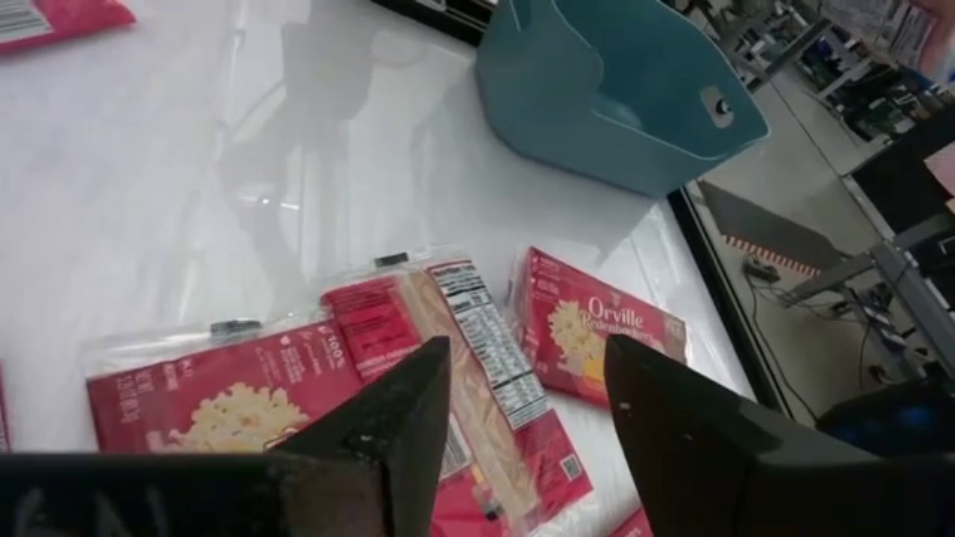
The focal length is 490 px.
State the up/down offset of the barcode @ (572, 464) from the gripper's pointing line in the gripper frame. (Unit: centimeters) A rough figure will do. Leave out the unit. Positive means up.
Answer:
-14
The gripper tips — how far from the red popcorn bag @ (575, 311) in centimeters? A rough figure will do. Leave out the unit.
Answer:
24
distance from camera to the barcode @ (572, 464) in centimeters? A rough figure will do. Leave out the unit.
Answer:
28
Side of the barcode @ (572, 464) with respect to the end effector: left or right?
Answer:
right
